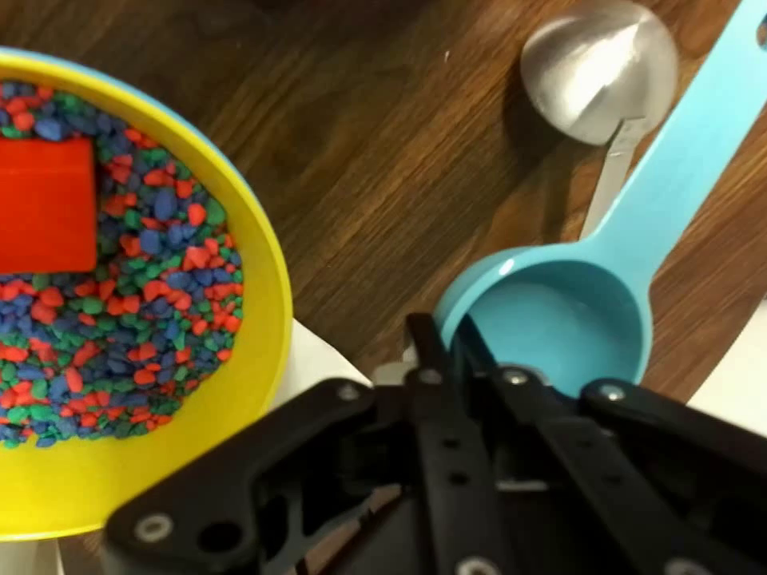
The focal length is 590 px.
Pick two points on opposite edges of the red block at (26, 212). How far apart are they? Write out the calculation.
True size ~ 3.8 cm
Edge pixels: (25, 139), (28, 273)
Size in the image = sqrt((28 - 25)**2 + (273 - 139)**2) = 134 px
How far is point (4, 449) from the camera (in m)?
0.24
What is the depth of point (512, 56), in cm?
26.1
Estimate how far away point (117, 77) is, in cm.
22.5
